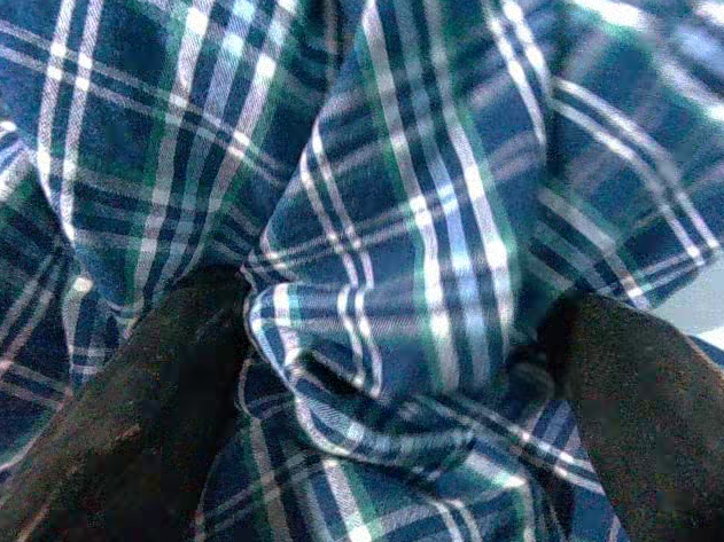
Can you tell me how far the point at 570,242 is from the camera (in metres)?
0.085

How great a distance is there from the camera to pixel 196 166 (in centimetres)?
7.8

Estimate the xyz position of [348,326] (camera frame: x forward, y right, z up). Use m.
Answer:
(0.063, -0.002, -0.007)

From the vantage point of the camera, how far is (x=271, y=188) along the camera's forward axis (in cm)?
8.2

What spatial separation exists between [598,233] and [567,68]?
0.031 metres

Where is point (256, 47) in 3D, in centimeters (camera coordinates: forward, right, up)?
(6.9, -1.6, 3.3)

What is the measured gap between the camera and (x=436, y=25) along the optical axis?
2.43 inches

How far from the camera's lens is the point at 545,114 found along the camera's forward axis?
0.222ft

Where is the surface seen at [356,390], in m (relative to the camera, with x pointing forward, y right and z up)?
(0.073, -0.001, -0.019)

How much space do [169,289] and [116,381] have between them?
23 millimetres

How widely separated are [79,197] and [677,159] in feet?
0.295

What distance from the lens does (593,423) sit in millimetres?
80

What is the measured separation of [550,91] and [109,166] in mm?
67

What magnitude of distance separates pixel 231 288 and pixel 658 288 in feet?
0.291

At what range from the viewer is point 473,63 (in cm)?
6.3

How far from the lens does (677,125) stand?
0.065 metres

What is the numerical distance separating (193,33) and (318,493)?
70 millimetres

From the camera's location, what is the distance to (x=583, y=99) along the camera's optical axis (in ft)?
0.214
